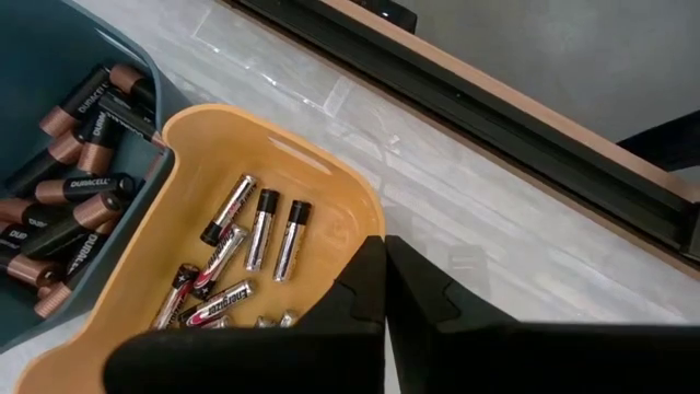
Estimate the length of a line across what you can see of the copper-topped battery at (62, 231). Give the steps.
True span ~ 5.4 cm
Edges: (26, 255), (116, 198)
Span in the image = sqrt((116 - 26)**2 + (255 - 198)**2) = 107 px
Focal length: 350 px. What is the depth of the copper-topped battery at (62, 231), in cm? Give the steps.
Depth = focal length * true span / span in the image = 350 * 5.4 / 107 = 17.7 cm
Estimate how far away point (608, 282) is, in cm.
17.7
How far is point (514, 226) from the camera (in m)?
0.184
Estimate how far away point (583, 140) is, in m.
0.176
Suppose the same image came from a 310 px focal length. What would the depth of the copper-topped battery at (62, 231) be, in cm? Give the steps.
Depth = focal length * true span / span in the image = 310 * 5.4 / 107 = 15.6 cm
